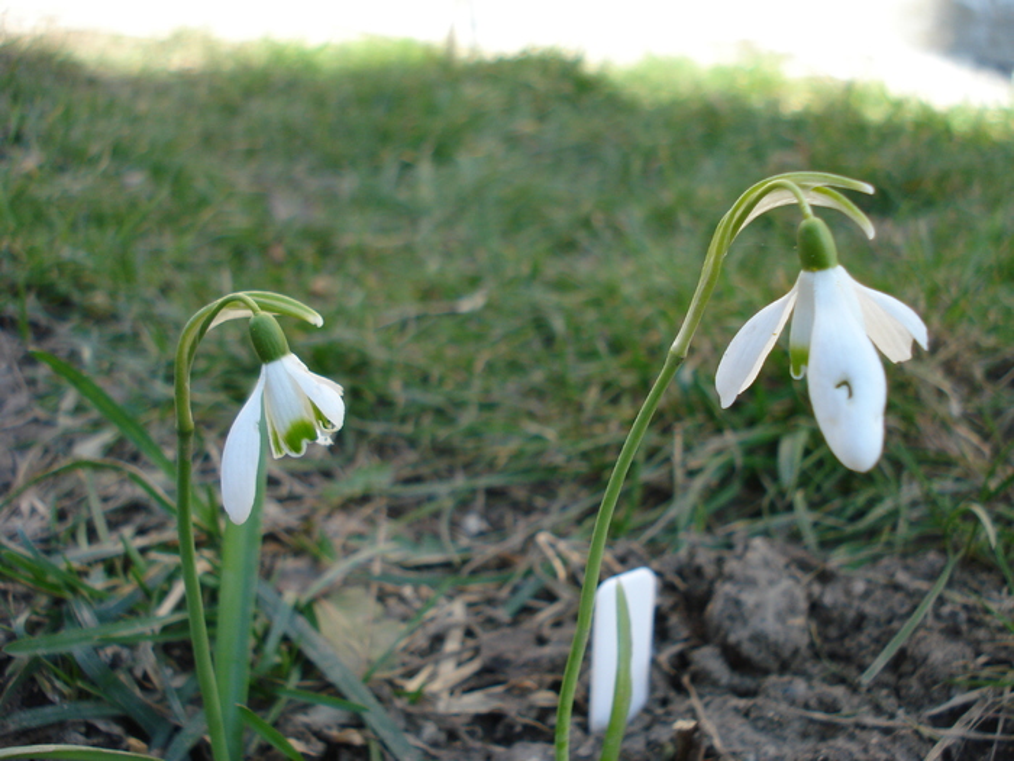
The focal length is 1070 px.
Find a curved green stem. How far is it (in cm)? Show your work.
Location: (672, 364)
Edge pixels: (559, 760), (790, 173)
Apparent span = sqrt((790 - 559)^2 + (760 - 173)^2) = 631 px
Actual span ≈ 8.1 cm
Distance = focal length * actual span / apparent span = 1070 * 8.1 / 631 = 13.7 cm
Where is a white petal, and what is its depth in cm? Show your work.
Location: (845, 376)
Edge pixels: (827, 270), (861, 471)
Apparent span = sqrt((861 - 827)^2 + (471 - 270)^2) = 204 px
Actual span ≈ 2.3 cm
Distance = focal length * actual span / apparent span = 1070 * 2.3 / 204 = 12.1 cm
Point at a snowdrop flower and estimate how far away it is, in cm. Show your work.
Location: (830, 348)
Edge pixels: (801, 223), (865, 470)
Apparent span = sqrt((865 - 801)^2 + (470 - 223)^2) = 255 px
Actual span ≈ 3.0 cm
Distance = focal length * actual span / apparent span = 1070 * 3.0 / 255 = 12.6 cm
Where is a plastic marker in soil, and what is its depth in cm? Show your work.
Location: (610, 644)
Edge pixels: (603, 729), (635, 568)
Apparent span = sqrt((635 - 603)^2 + (729 - 568)^2) = 164 px
Actual span ≈ 2.7 cm
Distance = focal length * actual span / apparent span = 1070 * 2.7 / 164 = 17.6 cm
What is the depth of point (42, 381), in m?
0.251
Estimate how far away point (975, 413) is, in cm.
24.9
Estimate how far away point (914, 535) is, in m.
0.216
